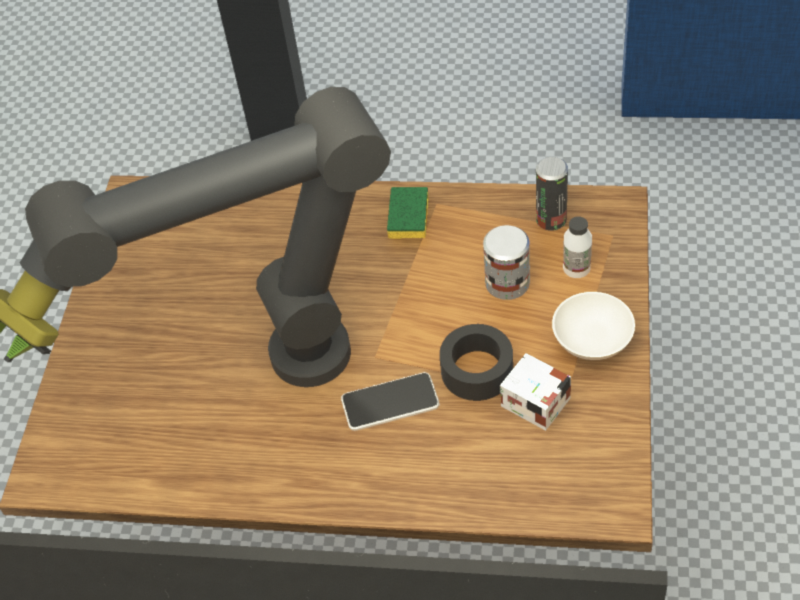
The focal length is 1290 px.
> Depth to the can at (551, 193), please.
2.13 m
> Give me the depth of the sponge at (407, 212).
2.23 m
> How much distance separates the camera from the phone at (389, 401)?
2.01 m
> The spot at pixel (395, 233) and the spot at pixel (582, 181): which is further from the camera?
The spot at pixel (582, 181)
